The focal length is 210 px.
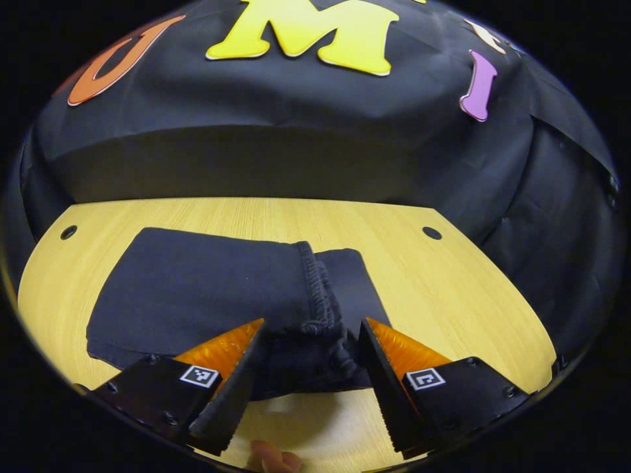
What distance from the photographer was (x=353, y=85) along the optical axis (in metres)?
0.275

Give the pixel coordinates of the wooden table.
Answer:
[461, 296]

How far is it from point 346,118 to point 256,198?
0.263 m

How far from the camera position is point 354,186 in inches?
18.19

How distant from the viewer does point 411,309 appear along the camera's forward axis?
10.16 inches

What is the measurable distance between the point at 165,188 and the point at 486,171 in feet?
2.851

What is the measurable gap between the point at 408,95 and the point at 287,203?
379 mm

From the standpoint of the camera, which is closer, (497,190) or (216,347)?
(216,347)

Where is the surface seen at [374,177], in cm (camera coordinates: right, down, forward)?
(13.6, -15.6, 45.1)

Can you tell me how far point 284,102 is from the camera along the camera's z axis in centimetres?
28.2

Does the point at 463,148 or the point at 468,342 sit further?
the point at 463,148

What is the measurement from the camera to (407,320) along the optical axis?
0.791ft

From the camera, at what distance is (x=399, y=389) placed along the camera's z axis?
0.063 meters

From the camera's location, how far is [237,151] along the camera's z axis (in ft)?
1.082

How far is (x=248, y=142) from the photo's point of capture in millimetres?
321

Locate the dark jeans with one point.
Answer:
(198, 296)

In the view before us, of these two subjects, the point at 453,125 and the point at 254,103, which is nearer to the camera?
the point at 254,103

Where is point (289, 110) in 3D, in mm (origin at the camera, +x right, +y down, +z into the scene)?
(-47, -246, 294)

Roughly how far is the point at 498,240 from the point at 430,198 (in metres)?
0.353
